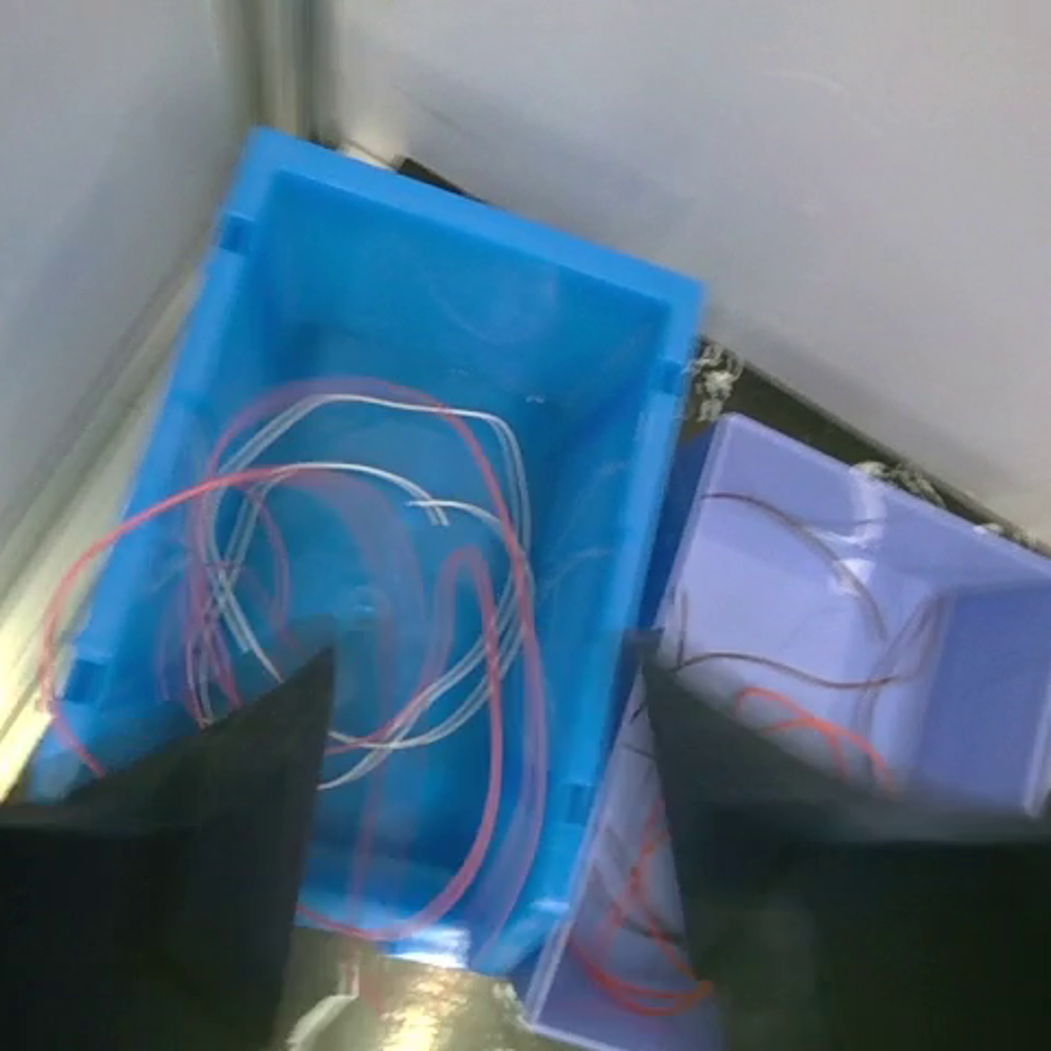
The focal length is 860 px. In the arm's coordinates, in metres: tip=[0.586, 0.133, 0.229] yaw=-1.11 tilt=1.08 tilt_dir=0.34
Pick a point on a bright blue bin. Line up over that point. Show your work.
Bright blue bin: pixel (351, 268)
Spot straight below the gripper: (383, 677)
Offset right in the picture ≈ -0.022 m
Offset up in the picture ≈ 0.143 m
Picture right, in the arm's axes = (cos(yaw), sin(yaw)) = (cos(-1.11), sin(-1.11)) = (0.445, -0.896)
Picture up, in the arm's axes = (-sin(yaw), cos(yaw)) = (0.896, 0.445)
Move = offset right * picture right + offset up * picture up = -0.022 * (0.445, -0.896) + 0.143 * (0.896, 0.445) = (0.118, 0.083) m
Goal = tip + move = (0.586, 0.133) + (0.118, 0.083) = (0.704, 0.216) m
Length of the move = sqrt(0.118^2 + 0.083^2) = 0.144 m
Already lined up (within 0.02 m)? 0.144 >= 0.02, so no
